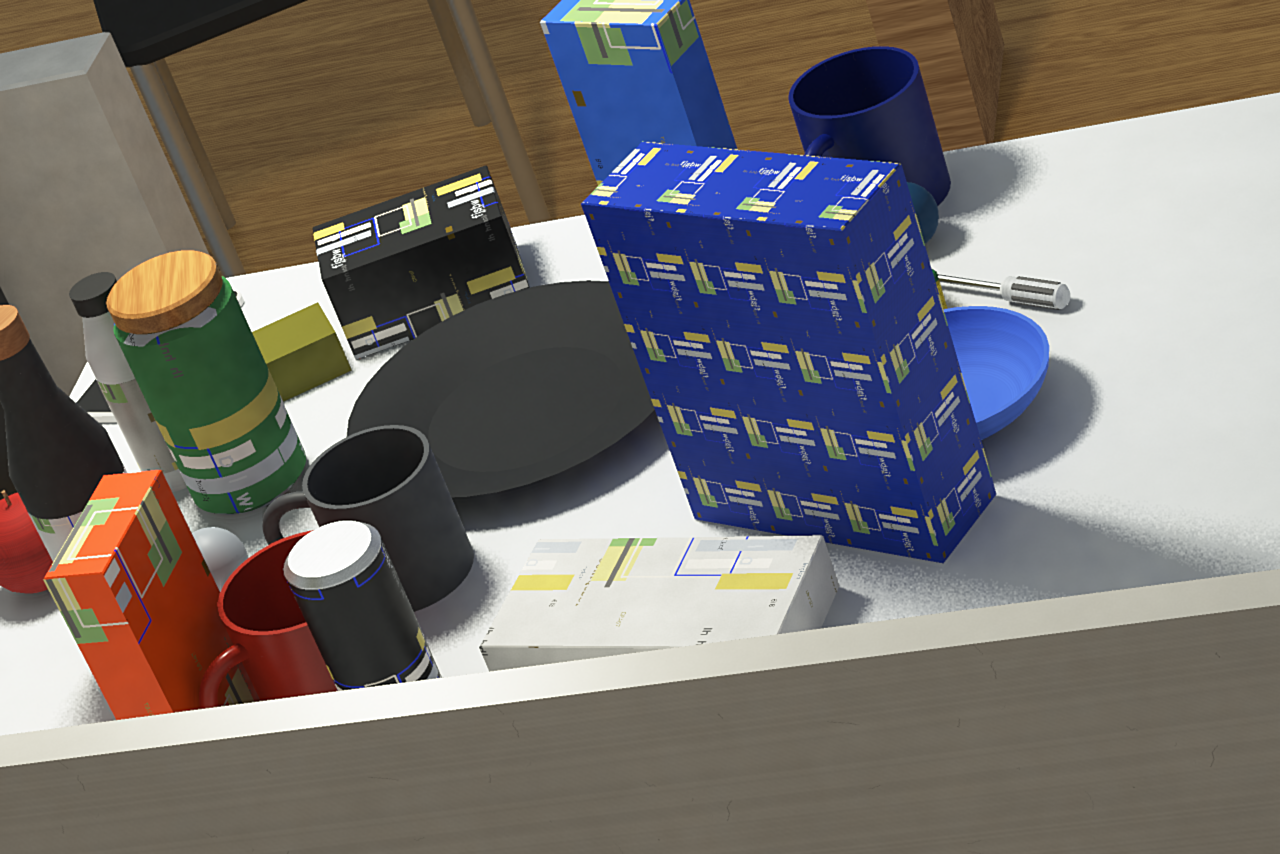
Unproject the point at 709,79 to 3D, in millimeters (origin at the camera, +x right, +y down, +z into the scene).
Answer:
(44, -220, 1900)

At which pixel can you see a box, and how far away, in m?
(794, 345), 1.559 m

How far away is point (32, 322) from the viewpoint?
357.4 cm

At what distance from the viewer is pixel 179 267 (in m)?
1.797

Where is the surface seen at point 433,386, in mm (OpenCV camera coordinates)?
(-130, -25, 1886)

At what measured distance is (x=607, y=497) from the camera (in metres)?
1.746

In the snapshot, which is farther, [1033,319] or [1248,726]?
[1033,319]

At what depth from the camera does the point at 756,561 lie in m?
1.592

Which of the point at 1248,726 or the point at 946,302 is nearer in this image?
the point at 1248,726

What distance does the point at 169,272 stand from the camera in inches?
70.71

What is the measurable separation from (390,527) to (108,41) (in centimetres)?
186.5

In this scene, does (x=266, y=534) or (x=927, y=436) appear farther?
(x=266, y=534)

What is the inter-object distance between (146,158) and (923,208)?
1795mm

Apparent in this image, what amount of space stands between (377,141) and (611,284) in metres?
2.609

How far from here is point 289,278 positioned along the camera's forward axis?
2.073m

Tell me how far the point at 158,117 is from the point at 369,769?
8.199ft

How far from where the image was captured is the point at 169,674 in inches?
62.61

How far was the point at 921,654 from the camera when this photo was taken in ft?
3.612
